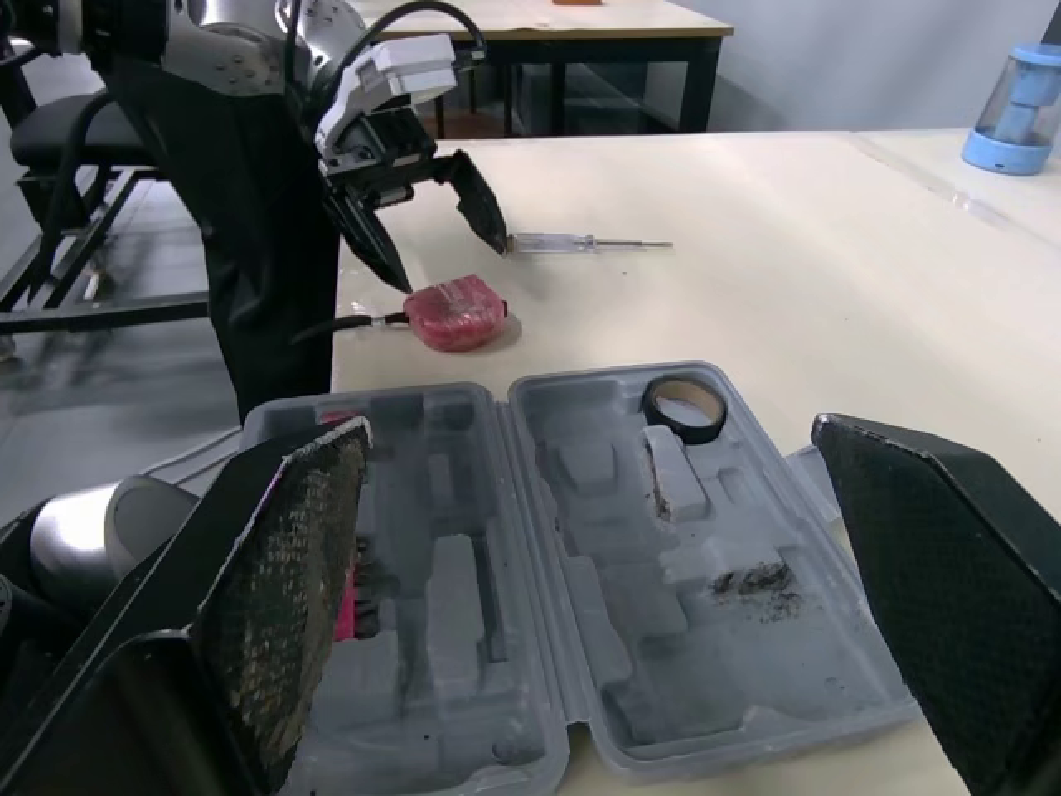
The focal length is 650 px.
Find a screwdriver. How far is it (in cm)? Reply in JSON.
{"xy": [524, 241], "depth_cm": 49.2}
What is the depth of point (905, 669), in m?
0.078
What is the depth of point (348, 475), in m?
0.093
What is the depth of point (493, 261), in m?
0.481
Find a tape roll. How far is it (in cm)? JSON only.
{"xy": [690, 407], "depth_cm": 33.4}
